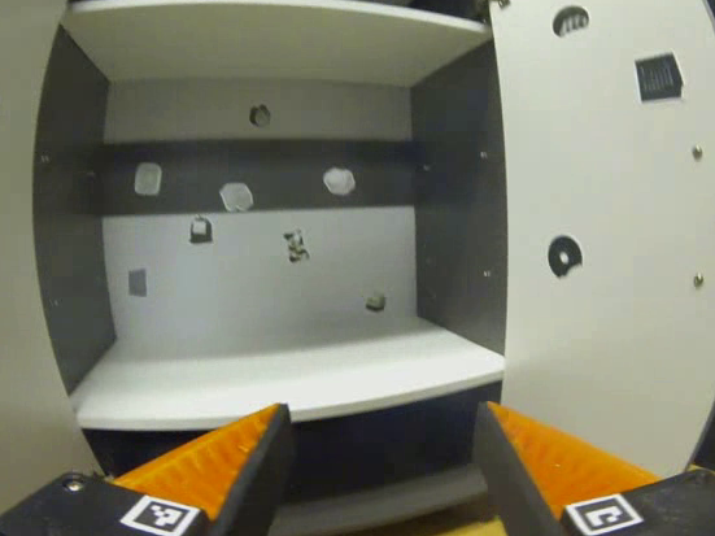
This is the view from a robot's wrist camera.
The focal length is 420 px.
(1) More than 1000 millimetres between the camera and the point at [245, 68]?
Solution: no
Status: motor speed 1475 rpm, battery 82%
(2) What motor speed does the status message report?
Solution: 1475 rpm
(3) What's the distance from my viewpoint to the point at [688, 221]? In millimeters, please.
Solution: 212 millimetres
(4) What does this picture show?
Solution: A gripper with orange-padded fingers faces a white and dark grey shelving unit with small patches scattered over its surfaces.
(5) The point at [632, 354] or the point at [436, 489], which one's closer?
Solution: the point at [632, 354]
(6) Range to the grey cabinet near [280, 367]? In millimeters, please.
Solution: 490 millimetres
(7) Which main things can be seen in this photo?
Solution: Gripper fingers, shelves, panels, small stuck-on patches
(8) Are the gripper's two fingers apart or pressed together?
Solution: Apart
